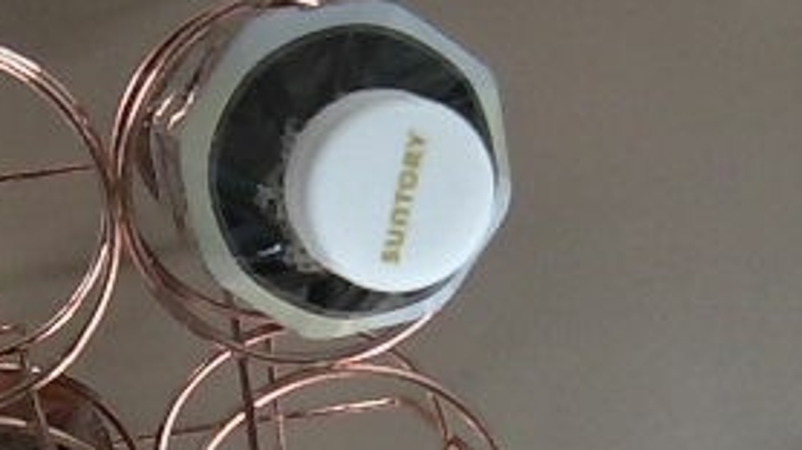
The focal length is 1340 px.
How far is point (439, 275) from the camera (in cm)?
24.1
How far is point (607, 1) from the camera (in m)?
0.480
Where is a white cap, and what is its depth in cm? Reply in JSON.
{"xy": [393, 180], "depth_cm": 23.3}
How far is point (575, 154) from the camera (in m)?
0.496
